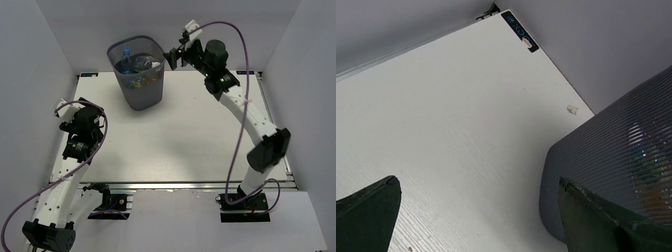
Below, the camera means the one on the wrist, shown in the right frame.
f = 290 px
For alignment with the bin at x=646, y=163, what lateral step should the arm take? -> Roughly 0.18 m right for the bin at x=646, y=163.
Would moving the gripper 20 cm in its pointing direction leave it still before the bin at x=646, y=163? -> no
